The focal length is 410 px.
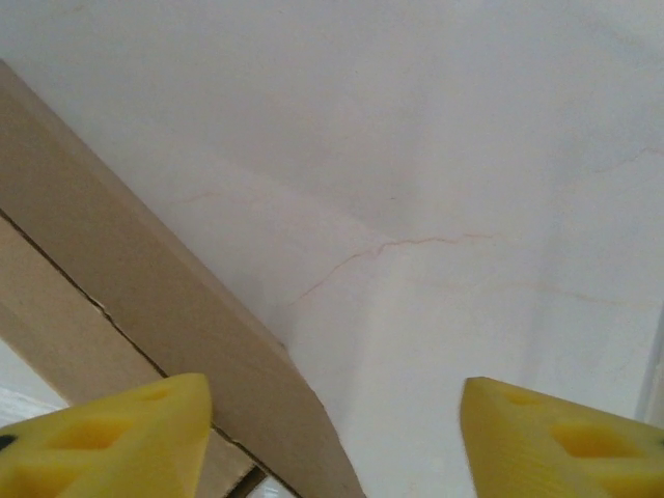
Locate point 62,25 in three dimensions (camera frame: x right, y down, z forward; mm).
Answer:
(-193, -162, 292)

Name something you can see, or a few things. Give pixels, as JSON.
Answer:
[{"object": "box", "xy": [135, 301]}]

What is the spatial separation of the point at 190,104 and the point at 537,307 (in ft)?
1.08

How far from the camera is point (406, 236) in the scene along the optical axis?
0.33 metres

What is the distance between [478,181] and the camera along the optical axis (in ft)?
1.14

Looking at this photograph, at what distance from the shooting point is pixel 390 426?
311mm

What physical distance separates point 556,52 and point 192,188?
354 mm

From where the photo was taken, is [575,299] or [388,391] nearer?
[388,391]

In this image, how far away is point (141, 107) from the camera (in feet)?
0.98

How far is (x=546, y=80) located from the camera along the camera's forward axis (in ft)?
1.23

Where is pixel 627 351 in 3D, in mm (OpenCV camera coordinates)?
(267, 92, 362)

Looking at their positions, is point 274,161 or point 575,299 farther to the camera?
point 575,299

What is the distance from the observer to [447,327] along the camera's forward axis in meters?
0.33

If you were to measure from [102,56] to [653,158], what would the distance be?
0.49 metres

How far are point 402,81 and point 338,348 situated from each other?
0.23 meters

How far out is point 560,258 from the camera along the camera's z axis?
14.08 inches

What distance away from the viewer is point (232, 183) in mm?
305

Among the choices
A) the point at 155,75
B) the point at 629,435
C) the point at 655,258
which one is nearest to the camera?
the point at 629,435
